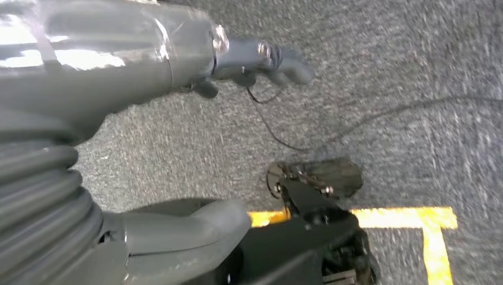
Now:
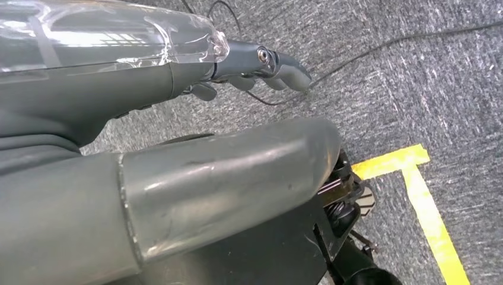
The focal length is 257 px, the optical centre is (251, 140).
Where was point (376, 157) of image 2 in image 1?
[400, 208]
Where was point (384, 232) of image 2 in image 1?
[387, 283]
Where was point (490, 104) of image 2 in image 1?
out of view
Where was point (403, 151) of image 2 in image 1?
[430, 210]
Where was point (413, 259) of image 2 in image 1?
out of view
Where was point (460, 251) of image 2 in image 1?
out of view
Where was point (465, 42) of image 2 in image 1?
out of view
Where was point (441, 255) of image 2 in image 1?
out of view
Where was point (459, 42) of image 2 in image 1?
out of view
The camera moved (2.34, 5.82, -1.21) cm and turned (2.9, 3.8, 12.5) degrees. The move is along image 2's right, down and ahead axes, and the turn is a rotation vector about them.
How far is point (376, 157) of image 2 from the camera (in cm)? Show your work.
In image 1: (400, 208)
Lens distortion: small
With the camera's turn undone = (400, 208) rotated by (-2.9, -3.8, -12.5) degrees = (392, 188)
Parallax in y = 188 - 157 = 31 px
Pixels from centre = 188 - 140 = 48 px
Depth = (focal length × move down - pixels from centre × move ahead) / parallax = (257 × 5.82 - 48 × (-1.21)) / 31 = (1495.74 - (-58.08)) / 31 = 1553.82 / 31 = 50.1 cm
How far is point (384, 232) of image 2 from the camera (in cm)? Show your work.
In image 1: (387, 283)
Lens distortion: small
With the camera's turn undone = (387, 283) rotated by (-2.9, -3.8, -12.5) degrees = (398, 264)
Parallax in y = 264 - 232 = 32 px
Pixels from centre = 264 - 140 = 124 px
Depth = (focal length × move down - pixels from centre × move ahead) / parallax = (257 × 5.82 - 124 × (-1.21)) / 32 = (1495.74 - (-150.04)) / 32 = 1645.78 / 32 = 51.4 cm
